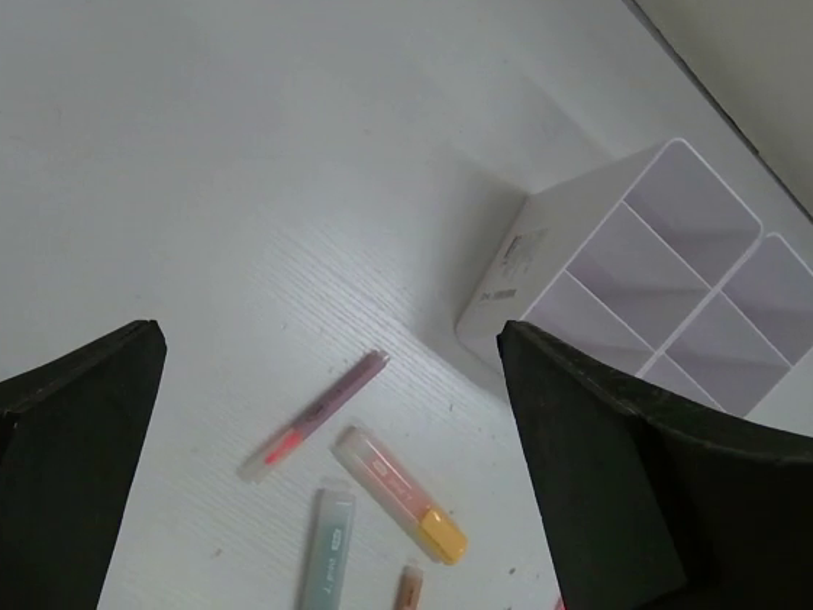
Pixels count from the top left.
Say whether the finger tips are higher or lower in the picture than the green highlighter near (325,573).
The finger tips are higher in the picture.

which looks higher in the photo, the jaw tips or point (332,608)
In the photo, the jaw tips appear higher than point (332,608).

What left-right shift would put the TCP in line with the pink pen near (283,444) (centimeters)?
Probably 3.8cm to the left.

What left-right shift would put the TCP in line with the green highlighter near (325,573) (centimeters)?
Probably 1.2cm to the left.

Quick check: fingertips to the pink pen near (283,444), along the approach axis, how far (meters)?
Close to 0.058m.

